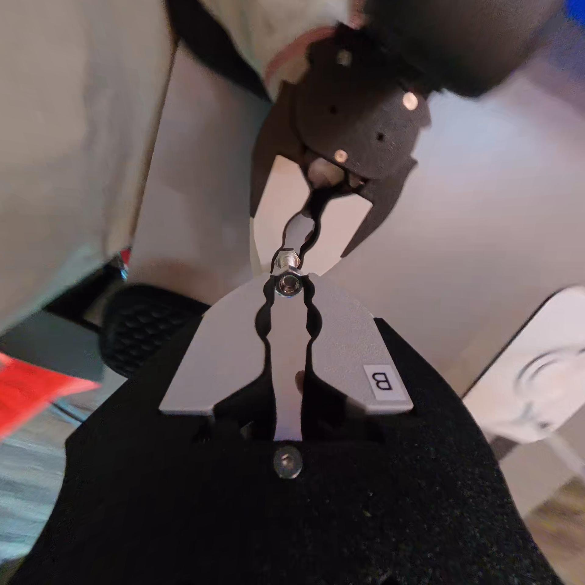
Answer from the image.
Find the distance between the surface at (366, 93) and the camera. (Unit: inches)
It's 5.0 inches away.

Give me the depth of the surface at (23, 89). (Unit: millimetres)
Maybe 138 millimetres.

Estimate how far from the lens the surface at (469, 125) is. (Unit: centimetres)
Maybe 23.2 centimetres.

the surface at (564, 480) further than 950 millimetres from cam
nope

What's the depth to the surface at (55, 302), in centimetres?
That's 34.5 centimetres.

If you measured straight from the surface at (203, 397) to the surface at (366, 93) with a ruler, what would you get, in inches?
Just about 6.2 inches.

